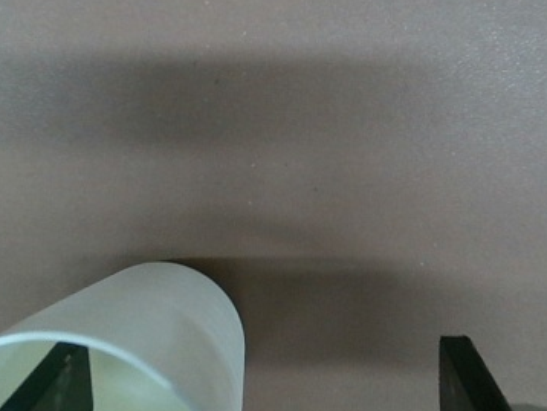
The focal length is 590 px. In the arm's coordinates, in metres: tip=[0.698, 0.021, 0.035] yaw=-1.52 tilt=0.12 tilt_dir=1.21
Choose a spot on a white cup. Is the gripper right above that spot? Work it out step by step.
White cup: pixel (158, 327)
Spot straight below the gripper: (264, 345)
Gap right in the image ≈ -0.022 m
Gap up in the image ≈ 0.013 m
Image right, in the arm's axes = (cos(yaw), sin(yaw)) = (cos(-1.52), sin(-1.52)) = (0.051, -0.999)
Image up, in the arm's axes = (-sin(yaw), cos(yaw)) = (0.999, 0.051)
Move = gap right * image right + gap up * image up = -0.022 * (0.051, -0.999) + 0.013 * (0.999, 0.051) = (0.012, 0.023) m
New position = tip + move = (0.698, 0.021) + (0.012, 0.023) = (0.710, 0.044) m
Distance to move = sqrt(0.012^2 + 0.023^2) = 0.026 m
Lined up (within 0.02 m)? 0.026 >= 0.02, so no
